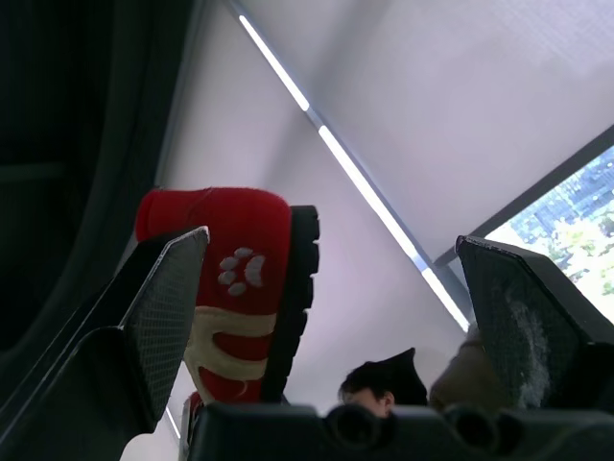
Prompt: Which lies at the greater depth: the point at (363, 411) or the point at (473, 275)?
Response: The point at (473, 275) is the more distant one.

Prompt: please estimate depth for the point at (558, 29)
A rough figure will do.
Response: I'd estimate 72 centimeters.

Prompt: Distance of the point at (97, 329) relative to the point at (574, 305)? A rough figure will do.
Response: Somewhere around 8 centimeters.

Prompt: How far apart are the point at (260, 421) and the point at (473, 275) in real space, point to point? A rough figure will do.
Response: About 7 centimeters, straight-line.

Prompt: What's the camera's distance to the point at (547, 435)? A rough figure will do.
Response: Roughly 5 centimeters.

Prompt: camera to the point at (260, 421) distance pls
A rough figure will do.
Response: 5 centimeters or so.

Prompt: Measure how far the point at (363, 411) and the point at (558, 29) are from each other. A rough figure will do.
Response: Around 92 centimeters, point to point.

